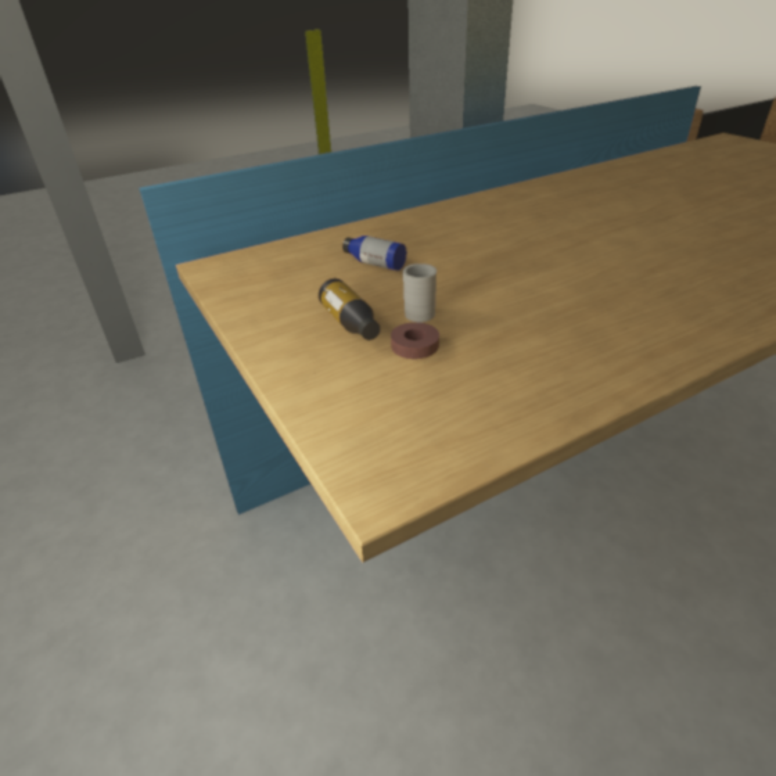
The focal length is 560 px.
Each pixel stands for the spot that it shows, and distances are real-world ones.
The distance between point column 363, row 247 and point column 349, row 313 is 245 millimetres.
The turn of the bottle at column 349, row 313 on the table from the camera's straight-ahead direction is 27°.
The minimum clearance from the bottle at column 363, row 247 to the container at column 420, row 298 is 124 millimetres.
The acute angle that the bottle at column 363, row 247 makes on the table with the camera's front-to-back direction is 56°.
